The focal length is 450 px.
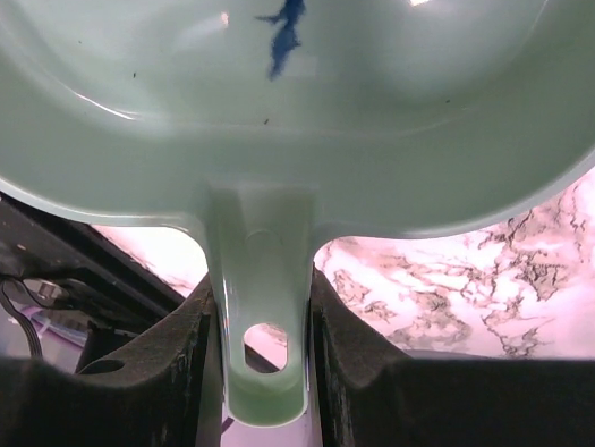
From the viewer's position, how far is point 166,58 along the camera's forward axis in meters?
0.109

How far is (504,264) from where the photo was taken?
0.644 feet

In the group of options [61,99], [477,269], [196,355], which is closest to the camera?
[196,355]

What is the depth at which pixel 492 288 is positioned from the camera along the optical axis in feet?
0.715

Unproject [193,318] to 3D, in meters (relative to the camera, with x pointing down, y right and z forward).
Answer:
(0.022, -0.024, 0.102)

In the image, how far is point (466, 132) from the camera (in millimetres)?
109

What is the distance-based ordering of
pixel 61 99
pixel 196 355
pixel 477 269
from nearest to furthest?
1. pixel 196 355
2. pixel 61 99
3. pixel 477 269

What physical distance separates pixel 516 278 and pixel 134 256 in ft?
0.642

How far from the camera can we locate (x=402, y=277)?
0.221 meters

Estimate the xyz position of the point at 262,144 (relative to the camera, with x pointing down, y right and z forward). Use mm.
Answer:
(-21, -9, 118)

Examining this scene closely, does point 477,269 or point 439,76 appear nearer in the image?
point 439,76

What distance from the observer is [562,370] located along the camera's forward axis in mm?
35

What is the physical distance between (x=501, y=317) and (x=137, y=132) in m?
0.214

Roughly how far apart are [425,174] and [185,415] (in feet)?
0.247

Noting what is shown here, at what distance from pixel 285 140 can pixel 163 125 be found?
0.033 meters

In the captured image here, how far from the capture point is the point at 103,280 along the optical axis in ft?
0.945

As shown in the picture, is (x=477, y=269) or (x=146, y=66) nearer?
(x=146, y=66)

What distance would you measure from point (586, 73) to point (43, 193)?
11.4 cm

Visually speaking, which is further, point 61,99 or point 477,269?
point 477,269

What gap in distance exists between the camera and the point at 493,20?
9.6 cm

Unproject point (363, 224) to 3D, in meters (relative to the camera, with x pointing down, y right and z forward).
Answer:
(0.000, 0.015, 0.104)

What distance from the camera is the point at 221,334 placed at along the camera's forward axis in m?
0.124
